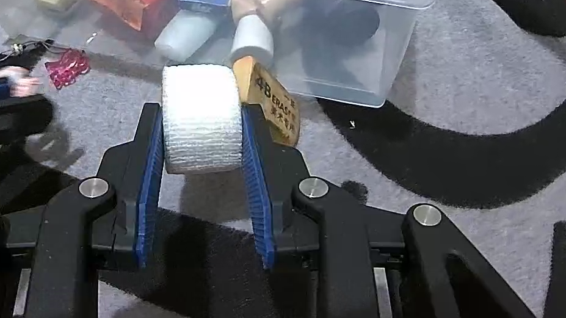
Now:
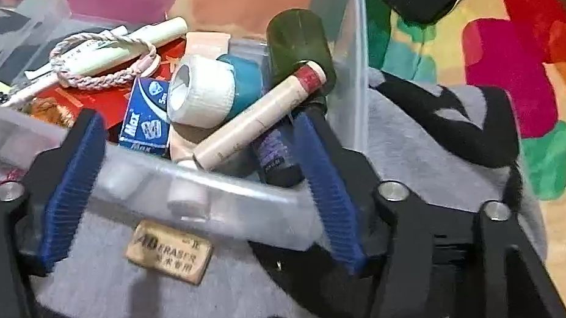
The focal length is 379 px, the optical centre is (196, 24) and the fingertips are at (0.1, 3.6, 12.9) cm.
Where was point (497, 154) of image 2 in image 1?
[561, 23]
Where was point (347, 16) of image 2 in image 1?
out of view
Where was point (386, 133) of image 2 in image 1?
out of view
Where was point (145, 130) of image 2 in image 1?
out of view
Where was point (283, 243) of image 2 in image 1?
[354, 99]
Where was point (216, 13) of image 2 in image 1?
out of view
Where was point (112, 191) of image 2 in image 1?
[177, 51]
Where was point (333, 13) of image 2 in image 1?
out of view
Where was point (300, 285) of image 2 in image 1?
[376, 147]
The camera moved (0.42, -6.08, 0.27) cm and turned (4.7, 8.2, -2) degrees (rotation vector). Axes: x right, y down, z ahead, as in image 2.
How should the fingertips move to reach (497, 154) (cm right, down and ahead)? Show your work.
Match in image 1: (561, 23)
Lens distortion: too large to triangulate
Depth by eye ~ 16.8 cm
Right of the camera ~ 18.6 cm
Down from the camera ~ 8.1 cm
From the fingertips = (right, down, depth) - fingertips = (18.6, 8.1, 16.8) - (0.1, 3.6, 12.9) = (18.5, 4.5, 3.9) cm
Would closing now pinch that exact spot? no
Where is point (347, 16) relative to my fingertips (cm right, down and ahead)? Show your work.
Match in image 1: out of view, so can't triangulate
Depth by eye ~ 22.9 cm
Right of the camera ~ 9.6 cm
Down from the camera ~ -0.5 cm
From the fingertips = (right, down, depth) - fingertips = (9.6, -0.5, 22.9) - (0.1, 3.6, 12.9) = (9.5, -4.1, 10.0) cm
Would closing now pinch that exact spot? no
